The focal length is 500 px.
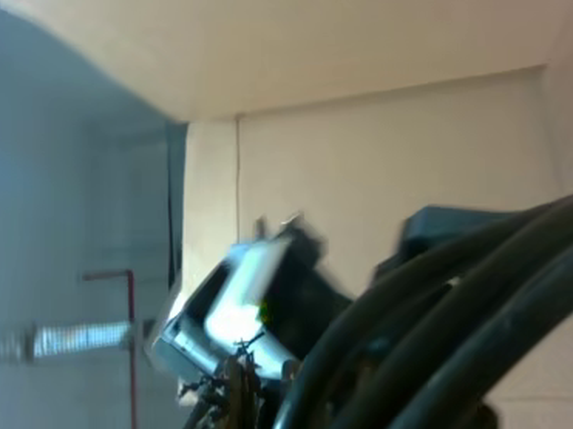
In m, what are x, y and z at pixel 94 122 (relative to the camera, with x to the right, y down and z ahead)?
(-1.511, -0.724, 3.898)

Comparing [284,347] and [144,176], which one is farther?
[144,176]

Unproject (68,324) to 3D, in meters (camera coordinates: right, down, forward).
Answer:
(-1.459, 0.738, 3.343)

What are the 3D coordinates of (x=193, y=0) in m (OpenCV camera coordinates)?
(-0.131, -0.301, 0.693)

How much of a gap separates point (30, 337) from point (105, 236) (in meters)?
0.90

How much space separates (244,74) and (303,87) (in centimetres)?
11.8

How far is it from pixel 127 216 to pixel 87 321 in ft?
2.58

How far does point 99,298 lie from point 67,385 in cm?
65.3

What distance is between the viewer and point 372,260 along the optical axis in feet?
3.43

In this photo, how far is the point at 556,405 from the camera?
902 millimetres

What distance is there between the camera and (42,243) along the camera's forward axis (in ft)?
10.75

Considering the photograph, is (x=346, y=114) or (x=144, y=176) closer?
(x=346, y=114)

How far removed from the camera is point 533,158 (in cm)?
99.3

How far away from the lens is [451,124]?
3.432ft

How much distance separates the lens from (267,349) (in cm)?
19.1

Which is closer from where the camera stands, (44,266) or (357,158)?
(357,158)

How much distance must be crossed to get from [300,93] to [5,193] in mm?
2773

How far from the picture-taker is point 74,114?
3.75 m

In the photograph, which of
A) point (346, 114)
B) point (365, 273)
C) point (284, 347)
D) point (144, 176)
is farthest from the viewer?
point (144, 176)

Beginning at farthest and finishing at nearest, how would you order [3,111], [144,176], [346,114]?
1. [144,176]
2. [3,111]
3. [346,114]

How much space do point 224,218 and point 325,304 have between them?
977mm

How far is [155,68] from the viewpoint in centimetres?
88.9

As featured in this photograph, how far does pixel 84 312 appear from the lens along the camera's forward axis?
3.48 metres
